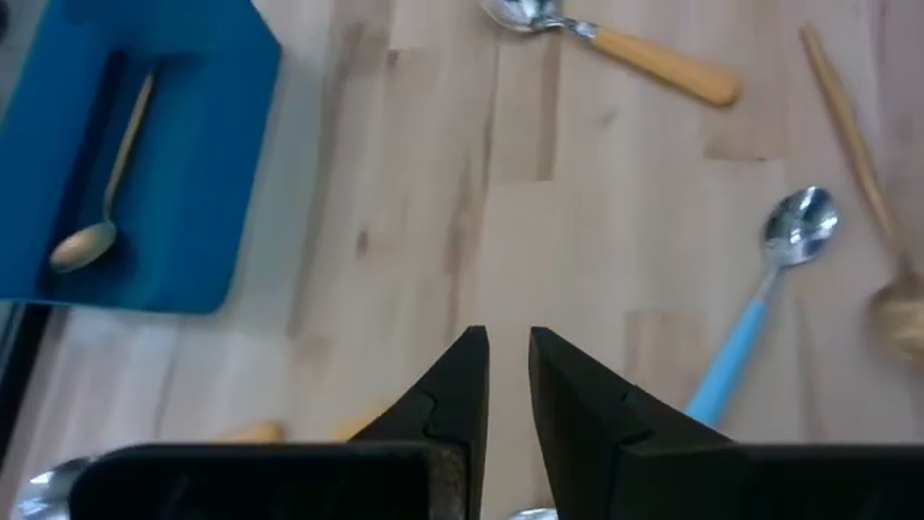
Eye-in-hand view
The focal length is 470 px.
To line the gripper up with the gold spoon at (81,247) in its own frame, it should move 30.7 cm left and 5.4 cm down.
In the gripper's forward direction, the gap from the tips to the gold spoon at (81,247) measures 24.1 cm.
